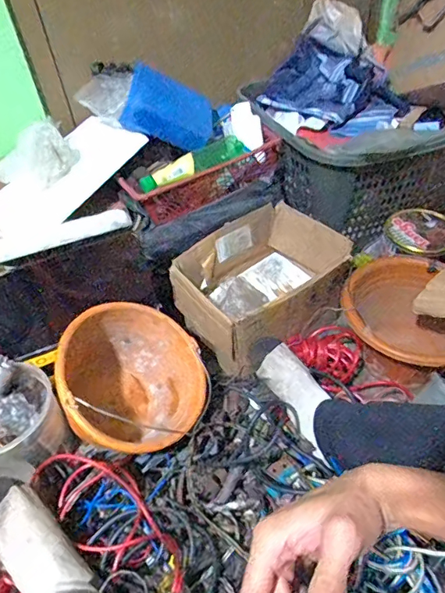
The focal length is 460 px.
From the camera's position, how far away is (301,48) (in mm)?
1097

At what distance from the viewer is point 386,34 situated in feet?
4.105

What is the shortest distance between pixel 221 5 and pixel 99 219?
0.664 metres

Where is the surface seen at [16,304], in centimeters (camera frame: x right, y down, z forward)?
(-33.9, 1.4, 75.8)

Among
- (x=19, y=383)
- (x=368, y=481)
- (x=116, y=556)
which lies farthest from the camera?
(x=19, y=383)

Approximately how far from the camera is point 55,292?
774 millimetres

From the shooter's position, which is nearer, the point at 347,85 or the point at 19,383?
the point at 19,383

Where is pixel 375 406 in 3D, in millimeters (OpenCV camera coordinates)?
(218, 157, 653)

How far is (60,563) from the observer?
1.915 ft

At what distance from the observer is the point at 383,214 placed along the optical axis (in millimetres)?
1003

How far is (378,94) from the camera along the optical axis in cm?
103.5

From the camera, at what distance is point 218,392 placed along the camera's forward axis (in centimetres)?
87.7

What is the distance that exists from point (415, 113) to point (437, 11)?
8.39 inches

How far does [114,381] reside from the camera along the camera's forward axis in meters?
0.873

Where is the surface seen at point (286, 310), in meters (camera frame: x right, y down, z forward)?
(0.115, 0.026, 0.817)

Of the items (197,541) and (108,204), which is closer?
(197,541)

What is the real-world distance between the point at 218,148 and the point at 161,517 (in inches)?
27.13

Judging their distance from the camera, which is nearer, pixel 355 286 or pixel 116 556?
pixel 116 556

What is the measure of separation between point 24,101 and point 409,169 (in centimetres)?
78.9

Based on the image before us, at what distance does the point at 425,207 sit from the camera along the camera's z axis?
1.000 metres

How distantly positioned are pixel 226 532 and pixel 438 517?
36.8cm

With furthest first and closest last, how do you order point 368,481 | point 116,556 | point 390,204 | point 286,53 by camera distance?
1. point 286,53
2. point 390,204
3. point 116,556
4. point 368,481

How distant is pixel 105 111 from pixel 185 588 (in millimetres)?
812
